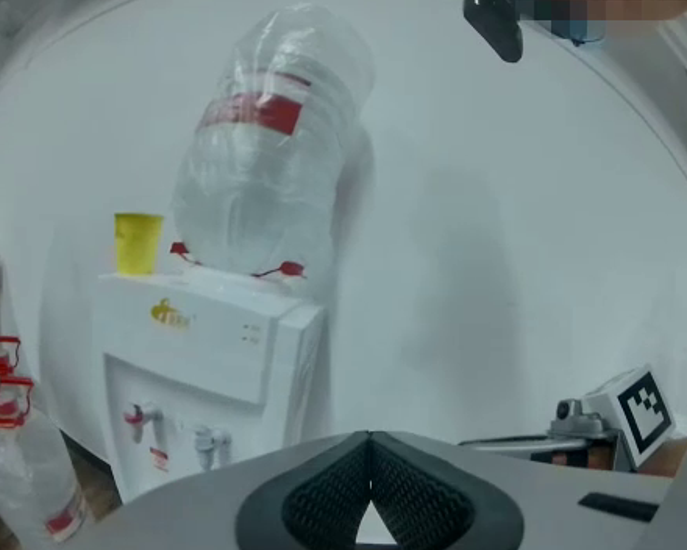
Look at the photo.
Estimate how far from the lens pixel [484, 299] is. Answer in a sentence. By my estimate, pixel [484, 299] is 51.4 cm from the camera.
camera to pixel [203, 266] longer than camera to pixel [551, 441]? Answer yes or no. Yes
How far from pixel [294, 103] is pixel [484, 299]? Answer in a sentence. From pixel [484, 299] to pixel [294, 103] it is 54.8 cm.
